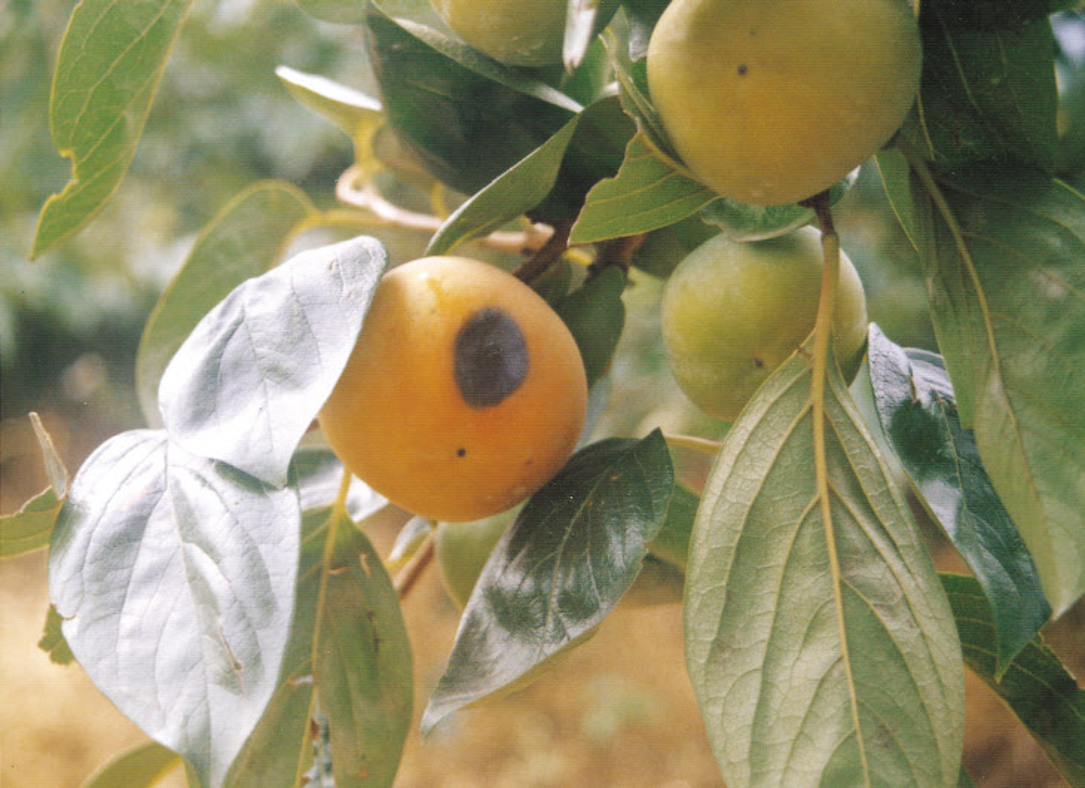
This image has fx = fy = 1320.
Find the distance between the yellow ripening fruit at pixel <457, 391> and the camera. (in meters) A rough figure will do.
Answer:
Depth: 0.33 m.
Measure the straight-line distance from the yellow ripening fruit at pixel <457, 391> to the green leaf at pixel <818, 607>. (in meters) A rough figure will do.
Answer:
About 0.10 m apart.
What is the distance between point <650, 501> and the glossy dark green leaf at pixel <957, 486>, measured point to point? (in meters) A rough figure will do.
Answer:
Around 0.08 m.
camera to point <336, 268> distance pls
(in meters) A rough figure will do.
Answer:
About 0.32 m.
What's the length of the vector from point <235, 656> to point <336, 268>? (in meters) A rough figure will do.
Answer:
It comes to 0.09 m.
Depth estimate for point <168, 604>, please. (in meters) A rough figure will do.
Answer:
Somewhere near 0.30 m.
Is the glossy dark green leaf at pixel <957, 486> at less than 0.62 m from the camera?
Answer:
Yes
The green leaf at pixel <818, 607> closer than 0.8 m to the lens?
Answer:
Yes
